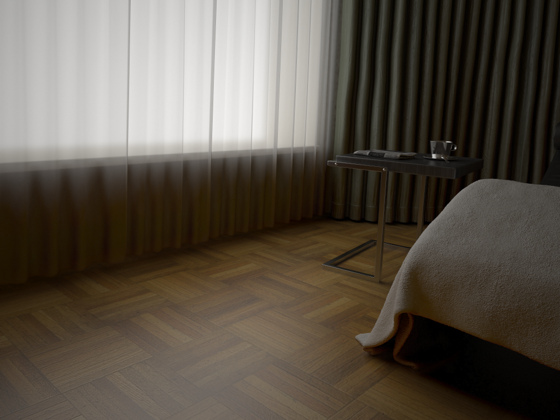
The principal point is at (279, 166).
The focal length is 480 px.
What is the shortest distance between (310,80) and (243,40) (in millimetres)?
581

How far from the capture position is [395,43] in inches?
116

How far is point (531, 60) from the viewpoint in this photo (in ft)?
9.89

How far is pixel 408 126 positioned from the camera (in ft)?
9.86

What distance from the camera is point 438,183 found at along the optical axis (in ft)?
10.3

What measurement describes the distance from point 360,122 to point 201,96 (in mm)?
1152

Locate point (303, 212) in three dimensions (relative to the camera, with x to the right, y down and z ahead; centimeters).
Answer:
(15, 29, 300)

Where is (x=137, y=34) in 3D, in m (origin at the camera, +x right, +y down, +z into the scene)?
(-0.60, -0.55, 2.03)

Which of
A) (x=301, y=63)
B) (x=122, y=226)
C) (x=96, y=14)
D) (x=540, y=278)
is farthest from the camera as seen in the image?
(x=301, y=63)

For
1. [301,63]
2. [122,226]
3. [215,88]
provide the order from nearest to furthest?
[122,226], [215,88], [301,63]

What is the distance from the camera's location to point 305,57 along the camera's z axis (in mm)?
2798

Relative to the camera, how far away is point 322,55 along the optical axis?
297 centimetres

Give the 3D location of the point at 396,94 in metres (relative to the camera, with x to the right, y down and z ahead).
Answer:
(0.72, -0.44, 2.96)

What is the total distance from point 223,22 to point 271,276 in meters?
1.23

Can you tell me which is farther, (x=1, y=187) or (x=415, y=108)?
(x=415, y=108)

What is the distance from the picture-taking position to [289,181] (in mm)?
2807

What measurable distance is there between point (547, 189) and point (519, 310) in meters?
0.51

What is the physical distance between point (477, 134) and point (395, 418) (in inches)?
92.2

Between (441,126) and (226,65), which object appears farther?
(441,126)

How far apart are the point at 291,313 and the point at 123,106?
3.50ft

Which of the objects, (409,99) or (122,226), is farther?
(409,99)

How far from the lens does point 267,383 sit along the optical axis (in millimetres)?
1274

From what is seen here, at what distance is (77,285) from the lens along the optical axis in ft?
6.18
